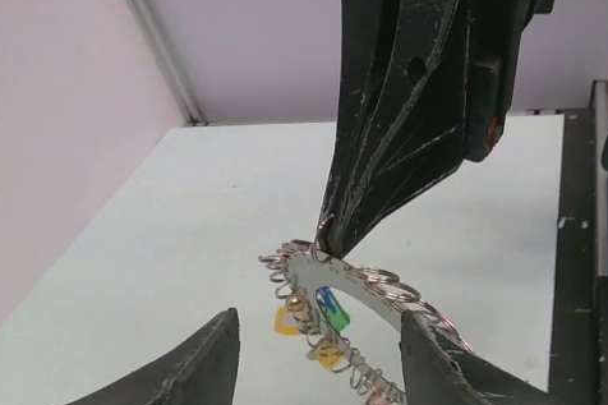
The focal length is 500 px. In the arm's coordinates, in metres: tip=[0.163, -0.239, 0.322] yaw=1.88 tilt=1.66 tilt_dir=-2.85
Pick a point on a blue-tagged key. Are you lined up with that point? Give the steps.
Blue-tagged key: pixel (335, 317)
Going straight down, the gripper lands: below the image
Offset right in the image: about -0.014 m
Offset up in the image: about 0.069 m
Image right, in the arm's axes = (cos(yaw), sin(yaw)) = (cos(1.88), sin(1.88)) = (-0.304, 0.953)
Image up, in the arm's axes = (-sin(yaw), cos(yaw)) = (-0.953, -0.304)
Move = offset right * image right + offset up * image up = -0.014 * (-0.304, 0.953) + 0.069 * (-0.953, -0.304) = (-0.062, -0.034) m
Goal = tip + move = (0.163, -0.239) + (-0.062, -0.034) = (0.101, -0.273) m
Distance to move = sqrt((-0.062)^2 + (-0.034)^2) = 0.071 m
Lined up (within 0.02 m)? 0.071 >= 0.02, so no
